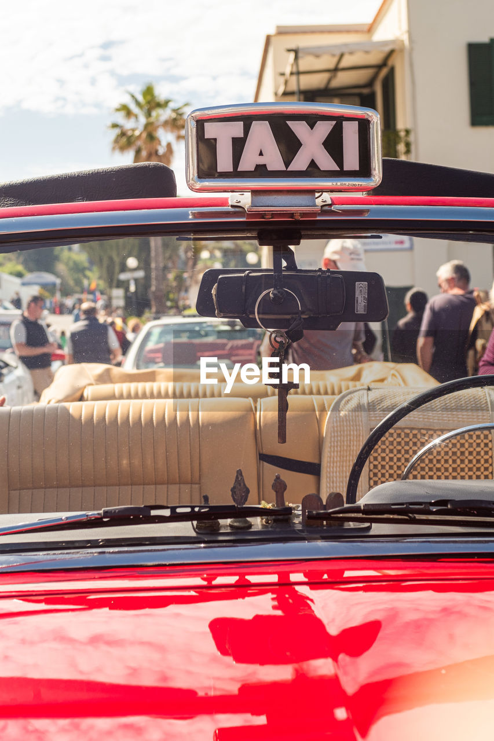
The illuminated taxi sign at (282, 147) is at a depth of 1.61 m.
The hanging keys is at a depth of 1.70 m.
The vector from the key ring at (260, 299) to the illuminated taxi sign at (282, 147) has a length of 0.23 m.
